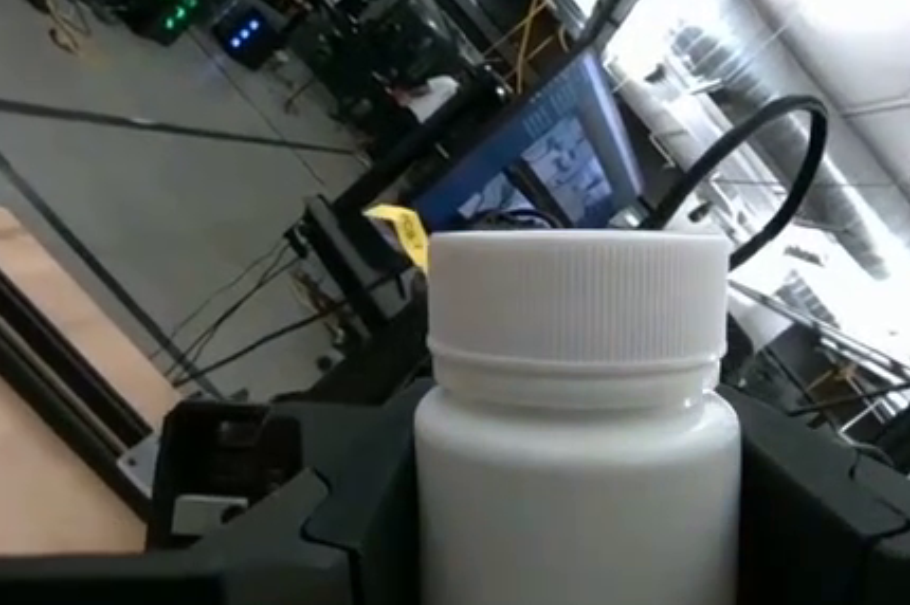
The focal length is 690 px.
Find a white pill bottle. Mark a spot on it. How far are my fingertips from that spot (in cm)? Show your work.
Where the fingertips would meet: at (551, 398), depth: about 11.0 cm
White pill bottle: at (578, 377), depth: about 7.1 cm
Forward = object depth - fingertip depth = 7.1 - 11.0 = -3.9 cm
Right of the fingertips: about -0.1 cm
Down from the fingertips: about -0.9 cm
Distance = sqrt(forward^2 + right^2 + down^2) = sqrt((-3.9)^2 + (-0.1)^2 + (-0.9)^2) = 4.0 cm
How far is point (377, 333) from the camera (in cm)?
59.4
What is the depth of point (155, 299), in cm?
253.7
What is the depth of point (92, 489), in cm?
58.5
